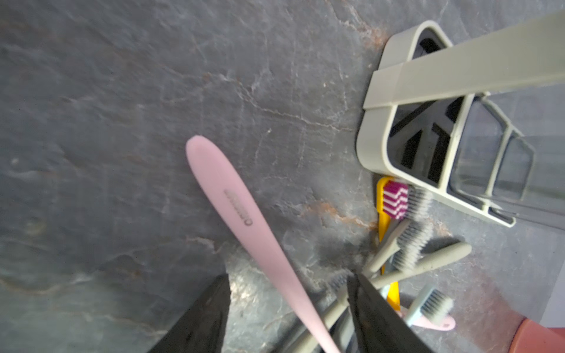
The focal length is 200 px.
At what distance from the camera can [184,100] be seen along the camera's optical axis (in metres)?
0.078

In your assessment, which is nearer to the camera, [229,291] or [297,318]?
[229,291]

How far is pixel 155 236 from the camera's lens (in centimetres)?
8.1

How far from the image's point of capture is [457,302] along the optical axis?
0.220 meters

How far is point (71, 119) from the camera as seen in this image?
6.5 cm

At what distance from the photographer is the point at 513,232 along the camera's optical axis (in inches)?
10.48

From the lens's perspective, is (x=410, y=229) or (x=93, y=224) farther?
(x=410, y=229)

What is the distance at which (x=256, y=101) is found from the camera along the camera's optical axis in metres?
0.091

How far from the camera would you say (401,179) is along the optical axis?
0.400 feet

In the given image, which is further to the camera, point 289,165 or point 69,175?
point 289,165

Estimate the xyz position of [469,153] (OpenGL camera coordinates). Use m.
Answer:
(0.139, 0.014, -0.149)

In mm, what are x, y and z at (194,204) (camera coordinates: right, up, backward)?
(-39, -12, -86)

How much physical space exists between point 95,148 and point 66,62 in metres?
0.026

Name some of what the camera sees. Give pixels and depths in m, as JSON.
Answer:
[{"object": "pink toothbrush", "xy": [238, 207], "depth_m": 0.089}]

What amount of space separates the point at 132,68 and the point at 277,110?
0.187ft

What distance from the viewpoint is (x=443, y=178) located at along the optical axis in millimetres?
137

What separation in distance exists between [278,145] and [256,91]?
0.084 feet

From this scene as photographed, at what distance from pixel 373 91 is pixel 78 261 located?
0.494 ft
